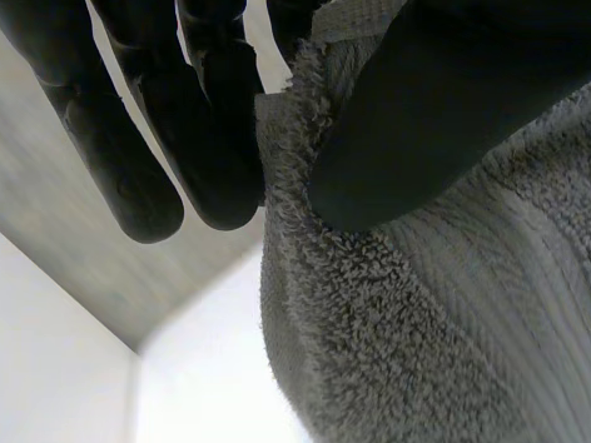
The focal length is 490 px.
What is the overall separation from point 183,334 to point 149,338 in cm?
10.0

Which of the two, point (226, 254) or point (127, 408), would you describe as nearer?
point (127, 408)

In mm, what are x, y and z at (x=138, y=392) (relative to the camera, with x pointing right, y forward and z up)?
(-216, 663, -235)

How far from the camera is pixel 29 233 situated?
2.293ft

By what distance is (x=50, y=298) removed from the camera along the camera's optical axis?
669 mm

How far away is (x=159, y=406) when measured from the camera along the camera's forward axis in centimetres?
59.6

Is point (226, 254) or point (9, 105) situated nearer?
point (9, 105)

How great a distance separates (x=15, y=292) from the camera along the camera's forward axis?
0.608m

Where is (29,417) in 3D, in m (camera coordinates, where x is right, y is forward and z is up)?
(-0.265, 0.475, -0.196)

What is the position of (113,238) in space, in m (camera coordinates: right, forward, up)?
(-0.274, 0.732, -0.026)

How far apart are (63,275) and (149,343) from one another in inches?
6.61

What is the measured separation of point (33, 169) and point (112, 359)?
0.955ft

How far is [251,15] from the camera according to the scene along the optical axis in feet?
2.266

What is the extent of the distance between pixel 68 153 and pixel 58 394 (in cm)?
33.0

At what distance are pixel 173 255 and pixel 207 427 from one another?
0.322 metres

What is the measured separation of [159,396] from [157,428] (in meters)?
0.060

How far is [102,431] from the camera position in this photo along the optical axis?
55.2cm

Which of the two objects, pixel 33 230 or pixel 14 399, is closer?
pixel 14 399

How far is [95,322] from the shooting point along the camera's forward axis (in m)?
0.737

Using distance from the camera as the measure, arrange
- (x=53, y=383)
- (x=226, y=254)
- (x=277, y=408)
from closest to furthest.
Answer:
(x=277, y=408) → (x=53, y=383) → (x=226, y=254)

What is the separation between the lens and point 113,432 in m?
0.569

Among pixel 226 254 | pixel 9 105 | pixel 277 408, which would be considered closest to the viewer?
pixel 277 408

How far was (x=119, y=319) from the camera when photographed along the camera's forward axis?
2.522ft
